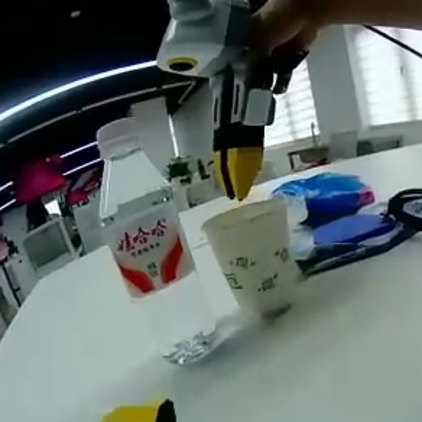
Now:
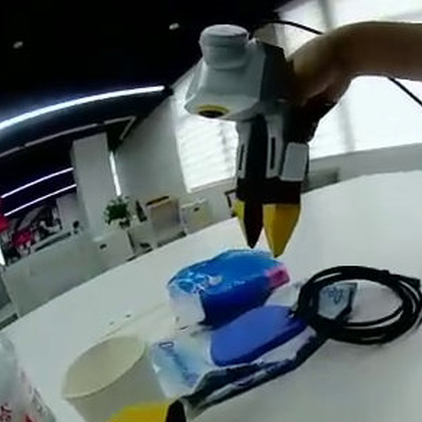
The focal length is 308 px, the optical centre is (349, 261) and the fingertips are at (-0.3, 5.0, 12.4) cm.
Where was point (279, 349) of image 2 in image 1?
[374, 238]
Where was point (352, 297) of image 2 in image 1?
out of view
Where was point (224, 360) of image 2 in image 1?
[330, 242]
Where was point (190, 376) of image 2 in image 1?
[300, 252]
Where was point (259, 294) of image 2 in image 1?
[350, 206]
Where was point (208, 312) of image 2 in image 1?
[311, 213]
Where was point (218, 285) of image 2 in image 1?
[318, 195]
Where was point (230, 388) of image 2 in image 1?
[335, 259]
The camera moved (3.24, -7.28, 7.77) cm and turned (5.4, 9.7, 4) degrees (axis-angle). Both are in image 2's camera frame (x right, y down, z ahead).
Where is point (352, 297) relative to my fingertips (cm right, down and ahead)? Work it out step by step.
Same point in image 1: out of view, so can't triangulate
Depth ≈ 32.2 cm
Right of the camera = (x - centre x) * depth / focal length = (352 - 349) * 32.2 / 308 = 0.3 cm
Down from the camera = (y - centre y) * depth / focal length = (297 - 261) * 32.2 / 308 = 3.8 cm
From the fingertips = (right, down, depth) - fingertips = (0.3, 3.8, 32.2) - (-0.3, 5.0, 12.4) = (0.6, -1.2, 19.8) cm
Is that point where the fingertips would close? no
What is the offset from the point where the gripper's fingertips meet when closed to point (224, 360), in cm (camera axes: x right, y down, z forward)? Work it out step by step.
Same point in image 1: (330, 242)
Lens distortion: too large to triangulate
Depth ≈ 24.8 cm
Right of the camera ≈ -11.1 cm
Down from the camera ≈ 8.8 cm
From the fingertips = (right, down, depth) - fingertips = (-11.1, 8.8, 24.8) - (-0.3, 5.0, 12.4) = (-10.8, 3.8, 12.4) cm
Is that point where the fingertips would close? no
